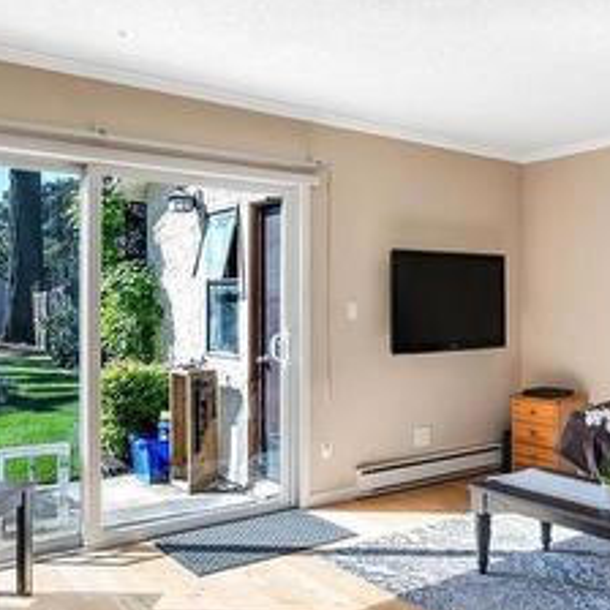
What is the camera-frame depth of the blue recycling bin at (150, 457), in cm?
437.1
